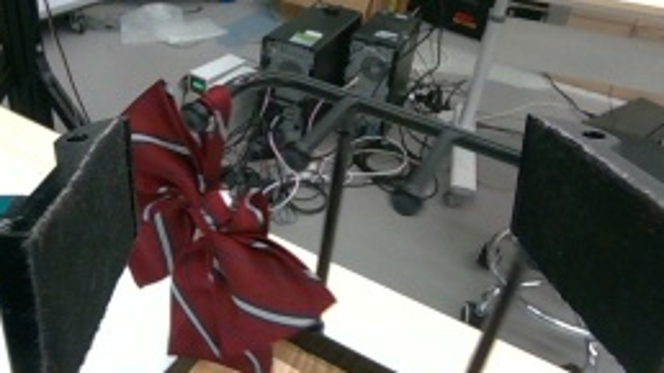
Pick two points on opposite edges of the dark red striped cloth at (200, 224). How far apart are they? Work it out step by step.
Physical span ≈ 14.0 cm
Opposite edges: (137, 101), (272, 364)
Apparent span = √((272 - 137)² + (364 - 101)²) = 296 px
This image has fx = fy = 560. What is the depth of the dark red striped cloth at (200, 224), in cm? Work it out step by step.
Distance from the camera = focal length · physical span / apparent span = 560 · 14.0 / 296 = 26.5 cm
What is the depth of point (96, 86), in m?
2.072
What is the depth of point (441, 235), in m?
1.481
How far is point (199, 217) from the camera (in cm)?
25.3
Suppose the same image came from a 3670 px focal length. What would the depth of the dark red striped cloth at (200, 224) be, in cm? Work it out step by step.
Distance from the camera = focal length · physical span / apparent span = 3670 · 14.0 / 296 = 173.6 cm
